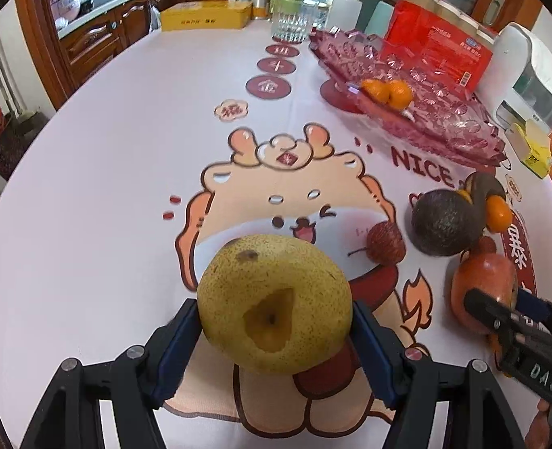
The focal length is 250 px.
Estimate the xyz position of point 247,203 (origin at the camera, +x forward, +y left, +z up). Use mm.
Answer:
(190, 21, 16)

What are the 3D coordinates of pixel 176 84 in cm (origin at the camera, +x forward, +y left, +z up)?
(26.1, 12.5, 18.0)

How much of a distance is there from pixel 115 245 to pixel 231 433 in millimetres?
156

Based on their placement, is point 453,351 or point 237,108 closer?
point 453,351

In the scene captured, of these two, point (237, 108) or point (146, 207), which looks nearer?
point (146, 207)

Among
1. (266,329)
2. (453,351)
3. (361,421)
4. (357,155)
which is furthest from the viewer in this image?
(357,155)

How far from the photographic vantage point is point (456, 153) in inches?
6.38

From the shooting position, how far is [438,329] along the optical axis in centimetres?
15.9

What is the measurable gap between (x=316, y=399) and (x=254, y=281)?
0.10 metres

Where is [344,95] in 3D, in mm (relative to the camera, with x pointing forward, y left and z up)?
(286, -90, 171)

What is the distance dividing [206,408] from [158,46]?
51.8 centimetres

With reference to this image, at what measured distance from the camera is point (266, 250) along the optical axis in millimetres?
98

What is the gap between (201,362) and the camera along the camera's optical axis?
5.22 inches

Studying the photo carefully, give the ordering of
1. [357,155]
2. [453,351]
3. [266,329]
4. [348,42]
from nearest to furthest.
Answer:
[266,329] → [453,351] → [357,155] → [348,42]

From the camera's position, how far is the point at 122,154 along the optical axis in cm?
20.1

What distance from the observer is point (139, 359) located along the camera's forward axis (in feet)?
0.21

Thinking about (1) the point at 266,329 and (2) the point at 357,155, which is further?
(2) the point at 357,155

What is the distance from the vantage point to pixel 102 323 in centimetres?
13.2

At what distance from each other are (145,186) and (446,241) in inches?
9.65

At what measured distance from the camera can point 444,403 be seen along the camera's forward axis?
128 millimetres

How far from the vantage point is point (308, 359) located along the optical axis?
9.0 cm

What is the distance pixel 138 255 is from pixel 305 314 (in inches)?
5.17

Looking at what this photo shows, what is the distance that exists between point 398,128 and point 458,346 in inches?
7.86
